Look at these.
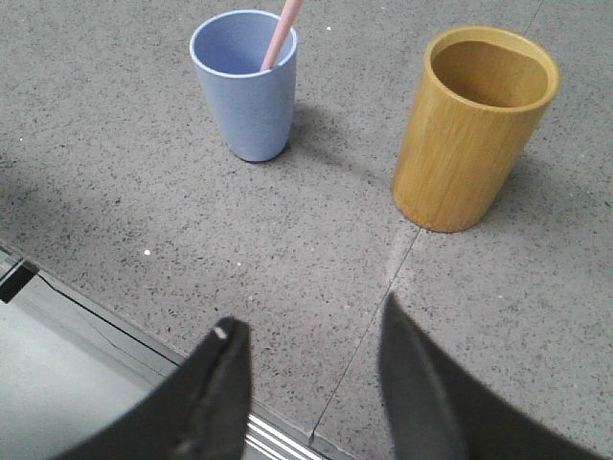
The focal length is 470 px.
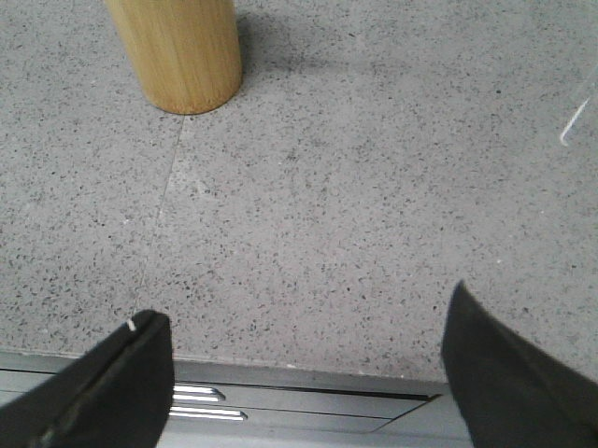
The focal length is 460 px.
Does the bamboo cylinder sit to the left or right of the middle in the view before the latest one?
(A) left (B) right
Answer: B
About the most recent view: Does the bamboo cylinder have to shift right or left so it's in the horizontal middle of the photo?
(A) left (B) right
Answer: B
